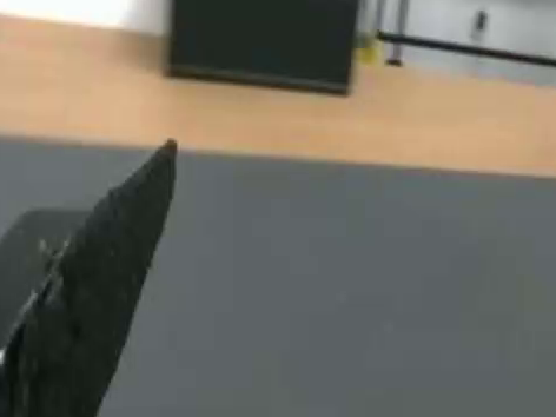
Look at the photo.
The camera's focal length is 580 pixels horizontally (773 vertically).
### distance from camera to the point at (275,170), in cm? Tell me briefly.
Depth: 48.5cm.

### Between the point at (358,386) and the point at (134,4), how much farther out is the latter, in cm? Tell me briefly.
Just about 39.3cm.

### The point at (364,276) is how far from the point at (134,4), in cm? Tell me briefly.
Around 45.0cm, point to point.

